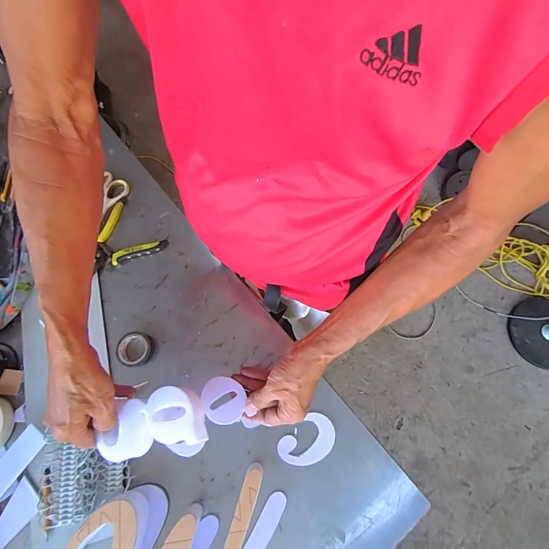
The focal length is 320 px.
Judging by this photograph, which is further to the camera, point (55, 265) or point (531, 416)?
point (531, 416)

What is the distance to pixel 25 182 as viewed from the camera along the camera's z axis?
308 mm

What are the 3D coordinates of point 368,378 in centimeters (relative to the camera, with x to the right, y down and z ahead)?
(36.8, 40.8, 124.9)

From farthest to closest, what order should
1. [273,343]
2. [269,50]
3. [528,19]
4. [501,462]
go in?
[501,462]
[273,343]
[269,50]
[528,19]

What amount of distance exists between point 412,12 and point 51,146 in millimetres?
322

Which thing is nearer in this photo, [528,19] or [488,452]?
[528,19]

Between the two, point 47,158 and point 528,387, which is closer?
point 47,158

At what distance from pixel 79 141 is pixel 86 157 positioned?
1.6 centimetres

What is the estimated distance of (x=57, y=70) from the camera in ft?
0.866

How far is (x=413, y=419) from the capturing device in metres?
1.181

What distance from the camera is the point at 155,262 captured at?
0.593 m

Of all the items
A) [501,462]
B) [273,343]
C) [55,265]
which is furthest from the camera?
[501,462]

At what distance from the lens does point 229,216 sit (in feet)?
1.091

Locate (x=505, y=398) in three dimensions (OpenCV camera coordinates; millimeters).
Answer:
(873, 469, 1204)

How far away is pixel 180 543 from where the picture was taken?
0.418 metres

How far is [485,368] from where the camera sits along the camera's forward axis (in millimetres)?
1238

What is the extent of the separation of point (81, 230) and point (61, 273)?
0.049 m

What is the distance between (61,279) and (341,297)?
0.340 meters

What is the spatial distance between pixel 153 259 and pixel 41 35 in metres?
0.392

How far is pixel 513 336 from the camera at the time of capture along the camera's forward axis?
1354mm

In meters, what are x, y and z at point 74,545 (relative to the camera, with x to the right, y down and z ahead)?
(-0.258, 0.351, 0.412)

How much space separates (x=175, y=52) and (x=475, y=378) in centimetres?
142.7

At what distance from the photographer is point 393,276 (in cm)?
37.4
